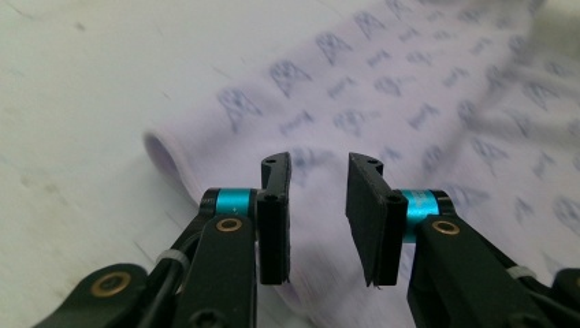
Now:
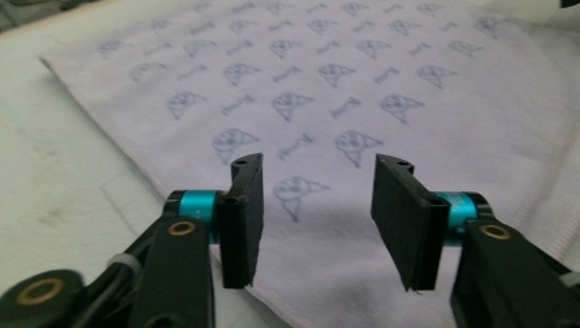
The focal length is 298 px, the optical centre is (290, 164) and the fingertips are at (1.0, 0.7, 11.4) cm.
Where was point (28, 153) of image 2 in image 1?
[14, 188]
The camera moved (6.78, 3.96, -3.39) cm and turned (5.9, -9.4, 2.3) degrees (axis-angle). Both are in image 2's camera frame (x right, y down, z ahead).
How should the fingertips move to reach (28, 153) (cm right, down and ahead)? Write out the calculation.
In image 1: (14, 188)
Lens distortion: small
With the camera's turn undone = (14, 188) rotated by (-5.9, 9.4, -2.3) degrees = (92, 223)
Disparity in y = 223 - 153 = 70 px
Pixels from centre = 223 - 164 = 59 px
Depth = (focal length * move down - pixels from centre * move ahead) / disparity = (298 * 3.96 - 59 * (-3.39)) / 70 = (1180.08 - (-200.01)) / 70 = 1380.09 / 70 = 19.7 cm
Right of the camera ~ -17.5 cm
Down from the camera ~ -0.7 cm
From the fingertips = (right, down, depth) - fingertips = (-17.5, -0.7, 19.7) - (1.0, 0.7, 11.4) = (-18.5, -1.4, 8.3) cm
Between the fingers? no
